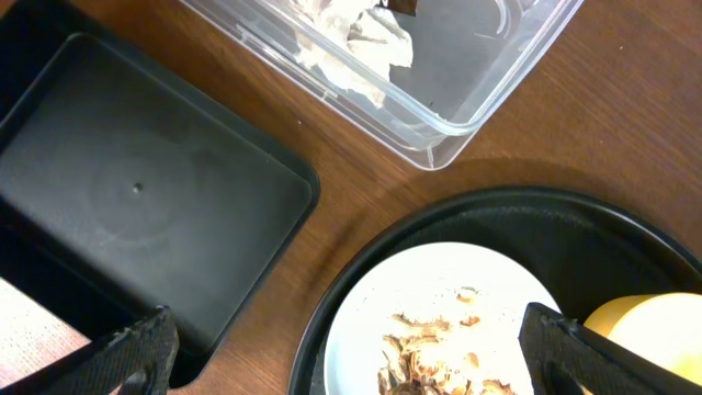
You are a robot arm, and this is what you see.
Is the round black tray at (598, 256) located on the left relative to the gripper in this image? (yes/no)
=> no
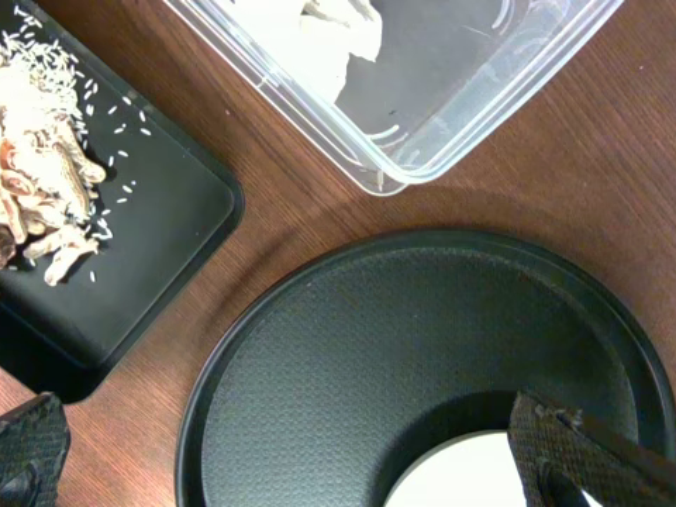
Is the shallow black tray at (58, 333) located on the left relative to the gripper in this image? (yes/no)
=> yes
